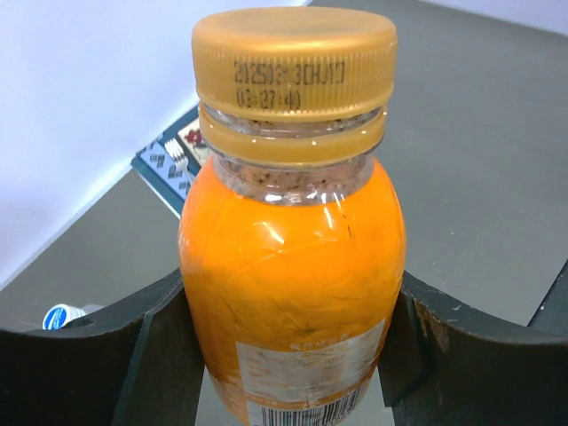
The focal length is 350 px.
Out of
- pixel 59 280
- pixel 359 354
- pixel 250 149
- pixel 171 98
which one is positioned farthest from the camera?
pixel 171 98

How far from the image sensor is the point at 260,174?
0.070m

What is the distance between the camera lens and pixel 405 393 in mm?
94

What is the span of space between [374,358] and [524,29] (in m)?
0.800

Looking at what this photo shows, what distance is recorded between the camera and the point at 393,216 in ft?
0.268

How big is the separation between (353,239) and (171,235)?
0.582 metres

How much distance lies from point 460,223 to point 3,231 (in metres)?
0.780

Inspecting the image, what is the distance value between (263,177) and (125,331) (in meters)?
0.040

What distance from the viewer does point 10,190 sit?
59.8 centimetres

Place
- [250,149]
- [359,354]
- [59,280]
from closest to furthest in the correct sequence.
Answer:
[250,149] → [359,354] → [59,280]

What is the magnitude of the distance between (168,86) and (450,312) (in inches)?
29.83

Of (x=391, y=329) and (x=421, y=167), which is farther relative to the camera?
(x=421, y=167)

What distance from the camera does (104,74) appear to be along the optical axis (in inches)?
24.28

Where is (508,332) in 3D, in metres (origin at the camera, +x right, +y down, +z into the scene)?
(0.043, 0.023, 0.068)

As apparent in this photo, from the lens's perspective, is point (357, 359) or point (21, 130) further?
point (21, 130)

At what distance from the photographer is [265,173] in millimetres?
69

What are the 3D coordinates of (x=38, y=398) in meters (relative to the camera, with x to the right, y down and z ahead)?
(-0.033, 0.025, 0.045)

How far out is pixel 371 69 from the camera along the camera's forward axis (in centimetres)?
5.7

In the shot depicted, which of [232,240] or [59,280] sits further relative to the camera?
[59,280]

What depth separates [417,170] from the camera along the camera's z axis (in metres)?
0.565

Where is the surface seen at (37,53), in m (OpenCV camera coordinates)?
(-0.389, -0.248, 0.531)

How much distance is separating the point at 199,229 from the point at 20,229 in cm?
74.2

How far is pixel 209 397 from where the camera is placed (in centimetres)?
47.2
